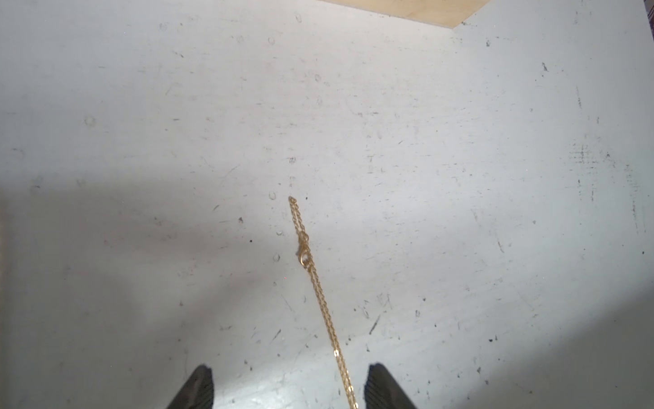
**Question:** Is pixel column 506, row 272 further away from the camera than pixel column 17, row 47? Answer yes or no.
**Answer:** yes

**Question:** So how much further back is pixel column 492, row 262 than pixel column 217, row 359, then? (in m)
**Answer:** around 0.102 metres

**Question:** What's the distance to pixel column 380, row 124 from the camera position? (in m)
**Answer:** around 0.195 metres

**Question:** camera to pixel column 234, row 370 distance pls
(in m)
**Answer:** around 0.131 metres

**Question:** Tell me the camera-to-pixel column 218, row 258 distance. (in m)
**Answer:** around 0.134 metres

